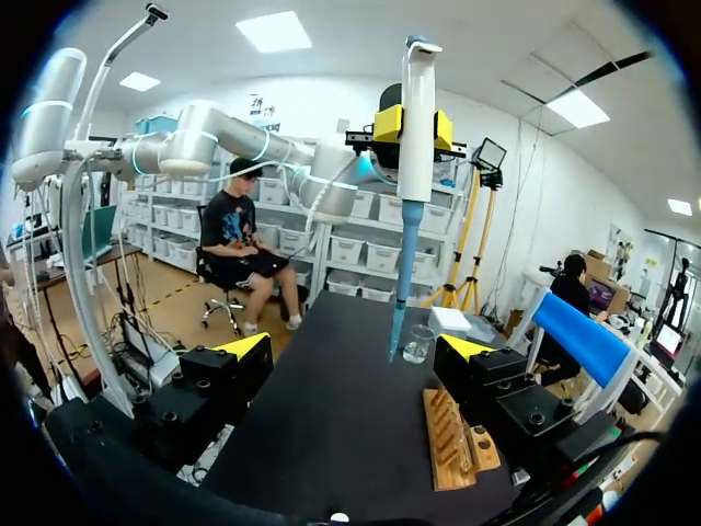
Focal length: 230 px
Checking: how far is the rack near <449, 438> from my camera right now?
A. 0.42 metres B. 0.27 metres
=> B
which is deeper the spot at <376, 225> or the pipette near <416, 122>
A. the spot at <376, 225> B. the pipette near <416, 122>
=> A
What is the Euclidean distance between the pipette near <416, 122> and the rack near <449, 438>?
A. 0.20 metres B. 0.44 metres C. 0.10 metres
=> B
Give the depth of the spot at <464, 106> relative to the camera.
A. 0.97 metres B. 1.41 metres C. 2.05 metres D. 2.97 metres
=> C
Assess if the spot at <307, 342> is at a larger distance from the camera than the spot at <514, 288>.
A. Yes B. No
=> B
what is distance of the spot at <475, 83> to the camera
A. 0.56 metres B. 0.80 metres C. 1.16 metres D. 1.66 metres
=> D
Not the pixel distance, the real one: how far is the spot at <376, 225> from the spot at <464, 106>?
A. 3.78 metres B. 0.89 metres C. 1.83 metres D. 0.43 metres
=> C
